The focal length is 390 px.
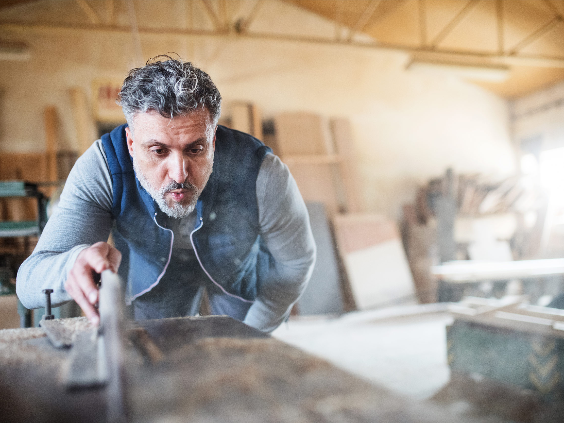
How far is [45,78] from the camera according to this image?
3243 mm

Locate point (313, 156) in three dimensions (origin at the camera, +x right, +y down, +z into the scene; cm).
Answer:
(29, -51, 355)

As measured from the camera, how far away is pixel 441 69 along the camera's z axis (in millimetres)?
3121

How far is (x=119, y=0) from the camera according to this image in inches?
114

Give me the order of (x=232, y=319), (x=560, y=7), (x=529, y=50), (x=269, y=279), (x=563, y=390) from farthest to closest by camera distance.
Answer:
1. (x=529, y=50)
2. (x=560, y=7)
3. (x=563, y=390)
4. (x=269, y=279)
5. (x=232, y=319)

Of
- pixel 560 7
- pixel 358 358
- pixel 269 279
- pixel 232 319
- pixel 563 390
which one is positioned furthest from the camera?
pixel 560 7

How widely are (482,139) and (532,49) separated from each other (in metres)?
0.95

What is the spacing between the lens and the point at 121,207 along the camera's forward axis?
845 millimetres

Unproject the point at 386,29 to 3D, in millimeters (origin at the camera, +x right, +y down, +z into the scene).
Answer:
(968, -1694, 3623)

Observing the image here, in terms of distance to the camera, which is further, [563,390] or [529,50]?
[529,50]

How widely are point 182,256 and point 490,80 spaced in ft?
13.5

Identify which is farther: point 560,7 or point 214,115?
point 560,7

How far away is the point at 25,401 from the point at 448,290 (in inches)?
145

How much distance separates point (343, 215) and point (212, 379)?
3296 mm

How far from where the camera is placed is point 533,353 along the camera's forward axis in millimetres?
1742

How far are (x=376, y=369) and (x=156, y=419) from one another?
6.66ft

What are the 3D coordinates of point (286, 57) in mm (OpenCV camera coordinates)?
(46, -1542, 3885)

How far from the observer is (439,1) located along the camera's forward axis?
328 cm

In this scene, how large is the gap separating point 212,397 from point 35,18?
362 centimetres

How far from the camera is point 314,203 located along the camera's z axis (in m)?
3.49

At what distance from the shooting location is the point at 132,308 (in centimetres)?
92

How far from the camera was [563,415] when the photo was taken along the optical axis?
166cm
